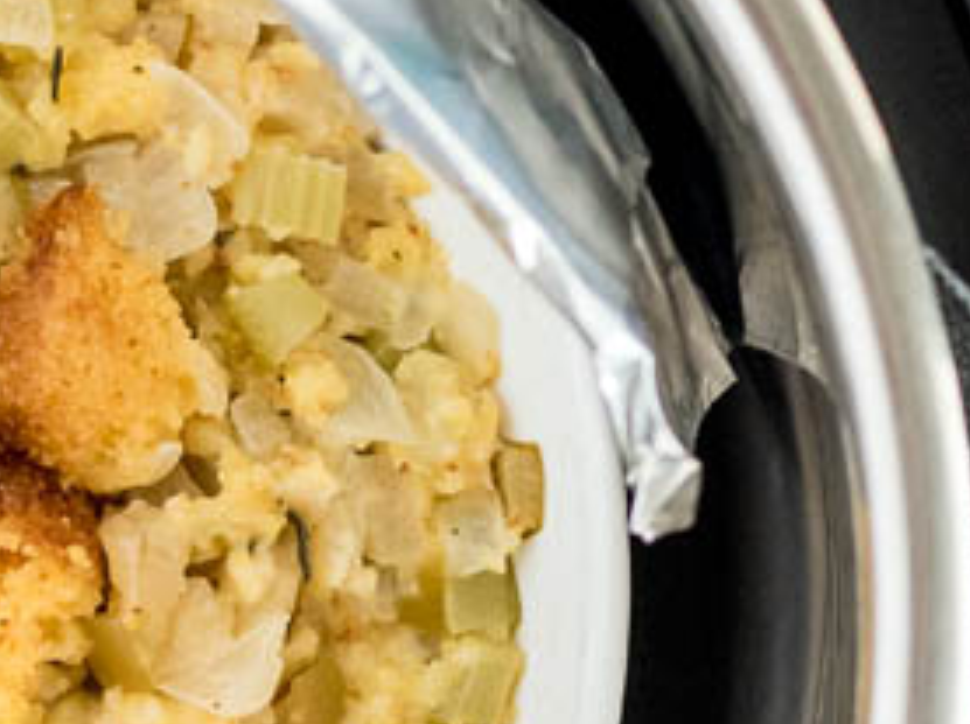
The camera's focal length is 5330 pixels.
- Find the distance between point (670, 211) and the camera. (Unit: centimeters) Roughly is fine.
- It's about 52 centimeters away.
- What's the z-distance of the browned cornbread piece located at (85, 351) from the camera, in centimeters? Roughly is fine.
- Close to 51 centimeters.
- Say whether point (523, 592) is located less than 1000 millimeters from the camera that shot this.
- Yes
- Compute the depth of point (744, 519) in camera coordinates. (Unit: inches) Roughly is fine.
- Looks like 21 inches.
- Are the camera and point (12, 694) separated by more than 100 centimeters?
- No
